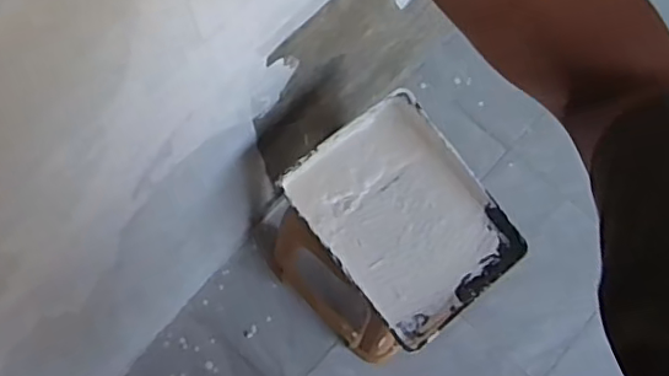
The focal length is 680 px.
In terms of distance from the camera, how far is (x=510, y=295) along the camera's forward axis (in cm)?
149.1

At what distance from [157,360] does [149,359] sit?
1.8cm

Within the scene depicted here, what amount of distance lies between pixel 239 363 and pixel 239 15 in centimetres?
89.4

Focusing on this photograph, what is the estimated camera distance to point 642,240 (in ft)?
1.007

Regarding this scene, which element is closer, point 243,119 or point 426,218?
point 243,119

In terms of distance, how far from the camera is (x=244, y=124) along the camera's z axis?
3.471 feet

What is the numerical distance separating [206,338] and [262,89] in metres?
0.703

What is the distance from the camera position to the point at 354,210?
1.150m

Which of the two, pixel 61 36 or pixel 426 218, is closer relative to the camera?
pixel 61 36

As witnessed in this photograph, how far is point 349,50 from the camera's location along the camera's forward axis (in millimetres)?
1173

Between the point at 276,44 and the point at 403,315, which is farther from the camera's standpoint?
the point at 403,315

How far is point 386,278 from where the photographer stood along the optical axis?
1.094m

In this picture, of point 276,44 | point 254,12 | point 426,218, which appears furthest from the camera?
point 426,218

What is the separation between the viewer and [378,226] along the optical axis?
1.136 metres

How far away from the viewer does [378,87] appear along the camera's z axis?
151.5 centimetres

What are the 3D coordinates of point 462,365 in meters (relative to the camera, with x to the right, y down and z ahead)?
(0.280, 0.389, 1.496)

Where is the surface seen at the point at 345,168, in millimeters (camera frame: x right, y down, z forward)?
(19, -32, 1136)

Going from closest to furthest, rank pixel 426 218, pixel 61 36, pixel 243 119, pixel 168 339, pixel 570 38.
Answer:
pixel 570 38
pixel 61 36
pixel 243 119
pixel 426 218
pixel 168 339

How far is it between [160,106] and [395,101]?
0.456 metres

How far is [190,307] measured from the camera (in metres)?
1.531

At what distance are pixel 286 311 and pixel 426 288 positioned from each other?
47.3 centimetres

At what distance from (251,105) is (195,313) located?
670 mm

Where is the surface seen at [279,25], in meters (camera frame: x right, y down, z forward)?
(-0.072, -0.212, 0.892)
